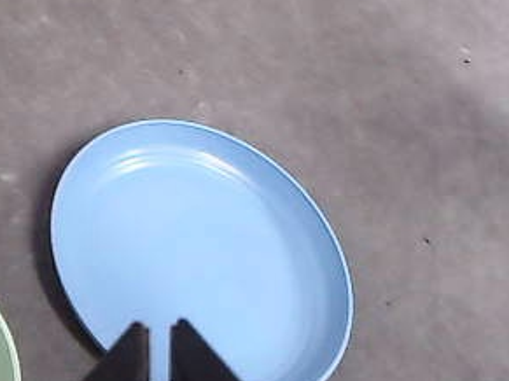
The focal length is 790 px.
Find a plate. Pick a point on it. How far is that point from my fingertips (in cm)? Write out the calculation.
Where the fingertips would meet: at (168, 345), depth ≈ 12.3 cm
Plate: at (177, 222), depth ≈ 50.6 cm
Ahead = object depth − fingertip depth = 50.6 − 12.3 = 38.3 cm
Right of the fingertips ≈ 0.9 cm
Down from the fingertips ≈ 1.4 cm
Straight-line distance = √(ahead² + right² + down²) = √(38.3² + 0.9² + 1.4²) = 38.3 cm
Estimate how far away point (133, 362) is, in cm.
10.6
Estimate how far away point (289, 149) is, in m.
0.601
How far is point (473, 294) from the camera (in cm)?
58.5
